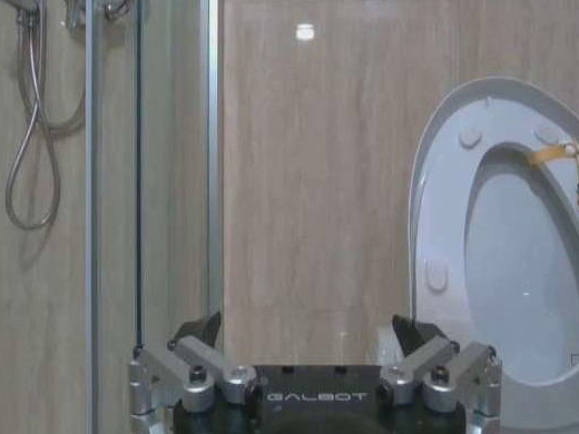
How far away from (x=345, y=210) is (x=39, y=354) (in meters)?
0.85

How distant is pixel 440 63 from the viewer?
34.96 inches

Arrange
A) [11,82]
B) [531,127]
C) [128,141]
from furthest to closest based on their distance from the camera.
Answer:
[11,82]
[531,127]
[128,141]

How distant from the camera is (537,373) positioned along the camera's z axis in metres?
0.56

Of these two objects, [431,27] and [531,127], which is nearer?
[531,127]

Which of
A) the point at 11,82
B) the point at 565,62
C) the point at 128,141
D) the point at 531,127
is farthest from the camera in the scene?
the point at 11,82

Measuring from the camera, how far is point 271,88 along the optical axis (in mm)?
930

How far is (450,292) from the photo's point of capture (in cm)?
55.8

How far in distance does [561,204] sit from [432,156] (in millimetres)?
223

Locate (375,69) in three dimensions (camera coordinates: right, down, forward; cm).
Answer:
(21.6, -28.0, 90.5)

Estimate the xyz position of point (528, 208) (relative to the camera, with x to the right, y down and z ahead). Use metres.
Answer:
(0.408, -0.011, 0.611)

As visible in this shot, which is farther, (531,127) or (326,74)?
(326,74)

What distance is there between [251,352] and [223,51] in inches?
22.78

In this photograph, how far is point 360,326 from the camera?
88.6 centimetres

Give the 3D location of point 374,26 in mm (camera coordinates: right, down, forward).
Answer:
(214, -364, 907)

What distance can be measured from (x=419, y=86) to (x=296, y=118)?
0.31m

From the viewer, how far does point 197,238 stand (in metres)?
0.85

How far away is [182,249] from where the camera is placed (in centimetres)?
75.7

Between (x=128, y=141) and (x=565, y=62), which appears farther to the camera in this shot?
(x=565, y=62)

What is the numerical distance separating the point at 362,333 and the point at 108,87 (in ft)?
2.21

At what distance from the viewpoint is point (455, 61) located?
884mm

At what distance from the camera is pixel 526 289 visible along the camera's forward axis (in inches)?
23.07

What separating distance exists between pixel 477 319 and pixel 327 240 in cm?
38.8
